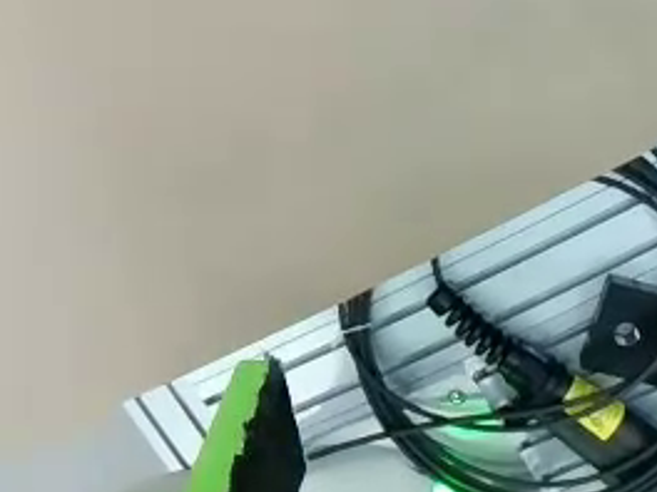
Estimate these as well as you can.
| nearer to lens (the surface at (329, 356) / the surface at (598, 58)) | the surface at (598, 58) |
